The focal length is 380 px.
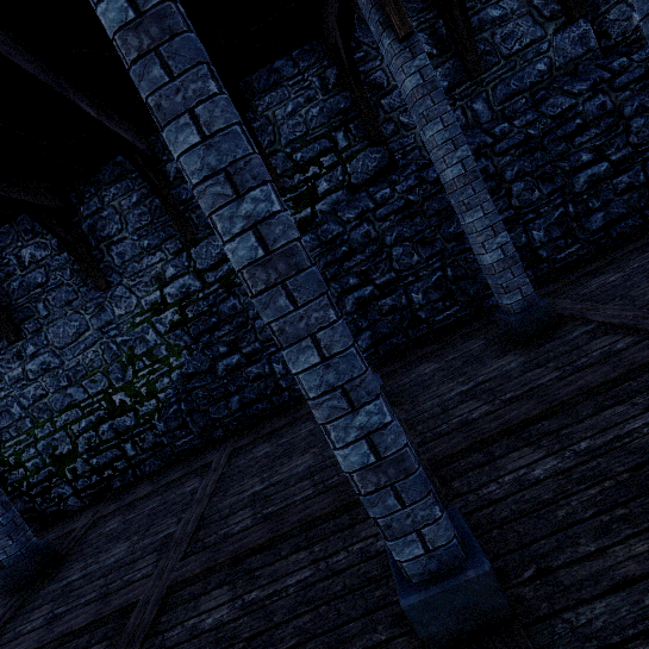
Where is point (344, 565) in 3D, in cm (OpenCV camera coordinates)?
(16, 195, 309)

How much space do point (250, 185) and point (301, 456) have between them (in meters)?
4.31

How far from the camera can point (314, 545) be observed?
3464 millimetres

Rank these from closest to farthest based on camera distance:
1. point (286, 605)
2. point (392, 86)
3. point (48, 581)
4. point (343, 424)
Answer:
point (343, 424) < point (286, 605) < point (48, 581) < point (392, 86)

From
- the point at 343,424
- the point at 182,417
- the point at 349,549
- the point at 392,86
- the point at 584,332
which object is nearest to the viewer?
the point at 343,424

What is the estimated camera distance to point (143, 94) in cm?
179

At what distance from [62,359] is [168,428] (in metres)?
2.69

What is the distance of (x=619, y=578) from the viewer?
6.93 ft

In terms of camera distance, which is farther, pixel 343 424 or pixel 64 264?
pixel 64 264

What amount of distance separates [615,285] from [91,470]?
10.4 metres

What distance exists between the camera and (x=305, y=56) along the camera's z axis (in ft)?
23.4

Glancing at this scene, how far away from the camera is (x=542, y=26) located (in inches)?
279

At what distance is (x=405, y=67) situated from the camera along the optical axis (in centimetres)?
484

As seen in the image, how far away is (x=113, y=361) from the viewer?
310 inches

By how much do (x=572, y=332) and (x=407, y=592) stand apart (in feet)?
13.3

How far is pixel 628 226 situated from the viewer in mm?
7098

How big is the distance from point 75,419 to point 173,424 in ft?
7.20

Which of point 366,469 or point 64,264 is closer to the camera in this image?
point 366,469

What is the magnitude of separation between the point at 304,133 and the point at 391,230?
8.26 feet

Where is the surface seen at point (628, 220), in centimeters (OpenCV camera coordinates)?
(536, -183, 709)

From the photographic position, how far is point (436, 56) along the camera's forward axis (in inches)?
280

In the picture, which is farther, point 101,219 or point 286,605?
point 101,219

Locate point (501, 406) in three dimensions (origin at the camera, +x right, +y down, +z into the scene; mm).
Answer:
(1871, 876, 4153)
